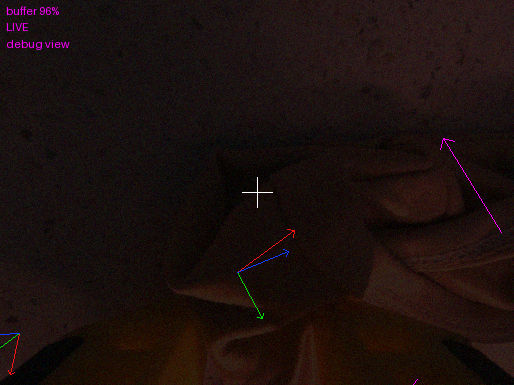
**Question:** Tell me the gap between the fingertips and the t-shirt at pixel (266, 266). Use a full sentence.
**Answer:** The t-shirt at pixel (266, 266) is located 4.1 cm from the end effector's fingertips.

